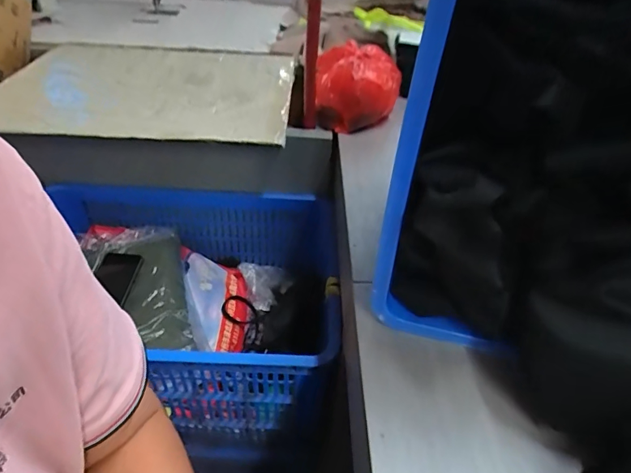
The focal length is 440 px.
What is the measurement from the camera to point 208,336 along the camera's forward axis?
845 millimetres

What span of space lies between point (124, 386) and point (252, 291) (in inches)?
27.54

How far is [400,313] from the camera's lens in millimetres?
496

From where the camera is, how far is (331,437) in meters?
0.77

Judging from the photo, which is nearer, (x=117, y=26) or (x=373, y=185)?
(x=373, y=185)

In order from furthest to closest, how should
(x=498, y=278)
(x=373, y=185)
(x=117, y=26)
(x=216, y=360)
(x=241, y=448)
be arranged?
1. (x=117, y=26)
2. (x=241, y=448)
3. (x=373, y=185)
4. (x=216, y=360)
5. (x=498, y=278)

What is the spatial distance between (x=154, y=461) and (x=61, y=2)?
155.3 centimetres

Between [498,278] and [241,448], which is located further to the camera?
[241,448]

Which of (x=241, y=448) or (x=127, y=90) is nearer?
(x=241, y=448)

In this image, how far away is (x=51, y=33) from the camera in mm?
1171

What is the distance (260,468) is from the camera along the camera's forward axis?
2.640ft

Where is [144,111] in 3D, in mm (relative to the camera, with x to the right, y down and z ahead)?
(-333, -243, 864)

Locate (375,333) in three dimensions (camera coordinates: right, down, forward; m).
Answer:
(0.069, 0.111, 0.508)

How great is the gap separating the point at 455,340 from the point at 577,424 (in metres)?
0.14

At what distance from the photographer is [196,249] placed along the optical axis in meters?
0.98

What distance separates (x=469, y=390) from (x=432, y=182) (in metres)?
0.22

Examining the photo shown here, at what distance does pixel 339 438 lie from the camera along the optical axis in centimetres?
75.9

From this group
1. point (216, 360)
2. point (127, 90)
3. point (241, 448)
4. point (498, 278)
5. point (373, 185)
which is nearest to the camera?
point (498, 278)

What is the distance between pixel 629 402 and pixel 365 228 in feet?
1.18

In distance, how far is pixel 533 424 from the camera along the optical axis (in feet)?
1.39

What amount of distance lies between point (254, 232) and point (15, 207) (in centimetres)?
76.4

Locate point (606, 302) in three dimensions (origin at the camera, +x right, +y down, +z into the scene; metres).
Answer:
(0.245, 0.056, 0.373)

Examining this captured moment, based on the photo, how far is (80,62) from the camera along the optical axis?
0.98 metres
